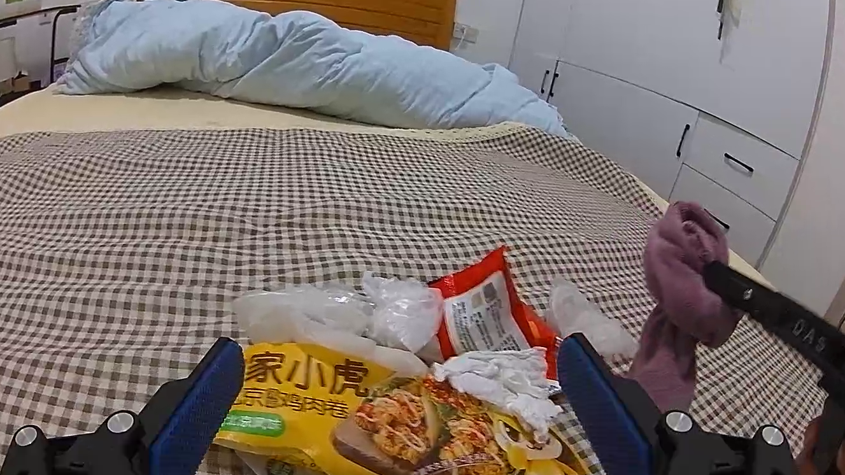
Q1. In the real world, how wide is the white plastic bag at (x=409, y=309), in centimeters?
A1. 4.1 cm or so.

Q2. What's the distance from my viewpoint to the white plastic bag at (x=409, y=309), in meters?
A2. Looks like 0.230 m.

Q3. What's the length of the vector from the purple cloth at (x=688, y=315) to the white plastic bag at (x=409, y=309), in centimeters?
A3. I'd say 16.6 cm.

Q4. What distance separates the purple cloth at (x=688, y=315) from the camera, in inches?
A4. Roughly 6.8 in.

